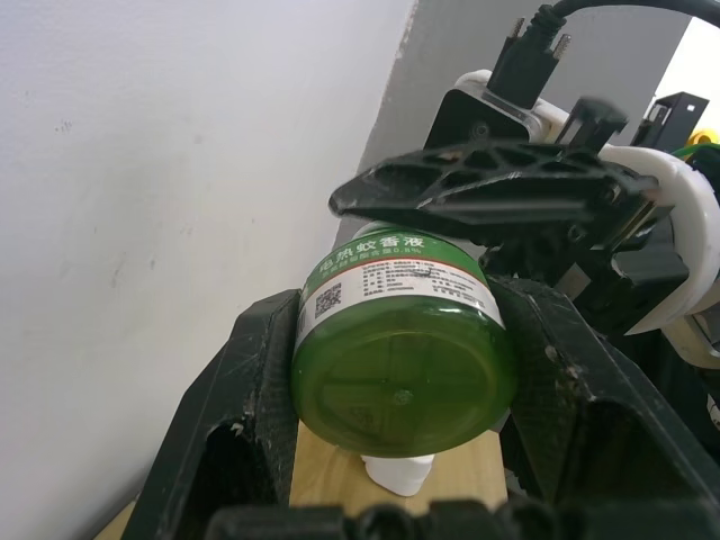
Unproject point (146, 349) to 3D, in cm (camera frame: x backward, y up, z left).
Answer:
(-29.0, -5.3, 13.9)

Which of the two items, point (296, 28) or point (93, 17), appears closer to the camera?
point (93, 17)

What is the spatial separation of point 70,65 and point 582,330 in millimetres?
194

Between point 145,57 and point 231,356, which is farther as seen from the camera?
point 145,57

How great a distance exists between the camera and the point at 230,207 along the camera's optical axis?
332 mm

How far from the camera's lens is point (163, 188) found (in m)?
0.246

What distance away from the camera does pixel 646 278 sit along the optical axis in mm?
116

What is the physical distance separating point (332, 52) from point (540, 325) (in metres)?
0.407

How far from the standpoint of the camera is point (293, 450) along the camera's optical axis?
3.16 inches

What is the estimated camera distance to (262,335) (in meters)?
0.075

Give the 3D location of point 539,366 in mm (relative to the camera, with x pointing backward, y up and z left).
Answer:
(-71, -16, -29)

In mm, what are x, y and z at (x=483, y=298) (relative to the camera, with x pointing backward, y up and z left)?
(-79, -5, -22)

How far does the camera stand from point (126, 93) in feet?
0.644

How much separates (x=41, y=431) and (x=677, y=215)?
11.55 inches

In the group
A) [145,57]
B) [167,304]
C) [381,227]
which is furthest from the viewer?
[167,304]

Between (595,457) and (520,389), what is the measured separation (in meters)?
0.018

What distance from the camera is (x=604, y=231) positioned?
0.387ft

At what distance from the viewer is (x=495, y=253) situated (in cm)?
12.9

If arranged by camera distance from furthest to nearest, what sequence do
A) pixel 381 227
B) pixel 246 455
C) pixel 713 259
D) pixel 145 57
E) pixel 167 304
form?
pixel 167 304 > pixel 145 57 > pixel 713 259 > pixel 381 227 > pixel 246 455

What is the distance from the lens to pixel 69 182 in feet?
0.608

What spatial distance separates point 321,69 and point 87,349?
30.5 centimetres

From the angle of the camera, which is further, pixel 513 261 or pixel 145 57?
pixel 145 57

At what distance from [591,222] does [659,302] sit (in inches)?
1.40
